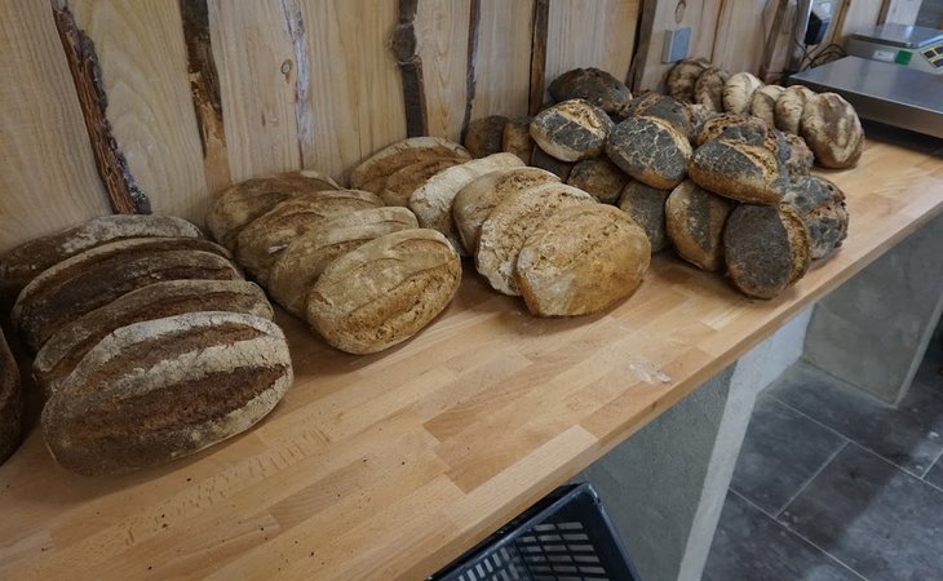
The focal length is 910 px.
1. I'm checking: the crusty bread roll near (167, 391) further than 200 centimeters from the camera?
No
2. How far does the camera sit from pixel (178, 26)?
105.1 centimeters
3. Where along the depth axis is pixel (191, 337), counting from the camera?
89.5 centimeters
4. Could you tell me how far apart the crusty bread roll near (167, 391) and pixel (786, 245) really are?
75.4 centimeters
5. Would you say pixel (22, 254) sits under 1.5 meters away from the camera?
Yes
